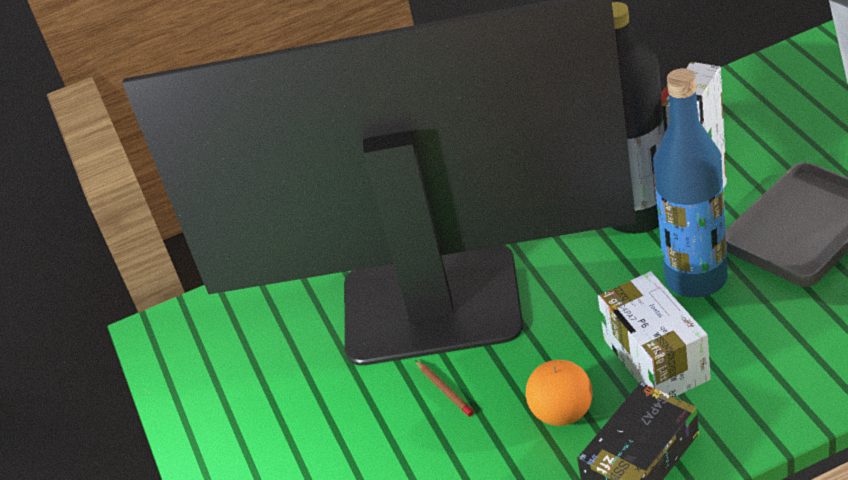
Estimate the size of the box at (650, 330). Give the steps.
True span ≈ 14.1 cm
Edges: (616, 288), (695, 386)
Span in pixels = √((695 - 616)² + (386 - 288)²) = 126 px
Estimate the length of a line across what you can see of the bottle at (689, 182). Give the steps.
True span ≈ 7.3 cm
Edges: (656, 185), (722, 181)
Span in pixels = √((722 - 656)² + (185 - 181)²) = 66 px
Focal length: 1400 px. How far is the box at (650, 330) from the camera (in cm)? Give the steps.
Depth = focal length · true span / span in pixels = 1400 · 14.1 / 126 = 156.7 cm
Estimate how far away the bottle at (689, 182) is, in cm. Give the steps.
Depth = focal length · true span / span in pixels = 1400 · 7.3 / 66 = 154.8 cm
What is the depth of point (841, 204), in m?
1.742
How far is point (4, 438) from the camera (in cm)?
295.6
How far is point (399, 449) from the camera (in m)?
1.589
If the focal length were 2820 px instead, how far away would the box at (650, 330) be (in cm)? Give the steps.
Depth = focal length · true span / span in pixels = 2820 · 14.1 / 126 = 315.6 cm
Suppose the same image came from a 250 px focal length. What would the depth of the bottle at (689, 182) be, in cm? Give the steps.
Depth = focal length · true span / span in pixels = 250 · 7.3 / 66 = 27.7 cm
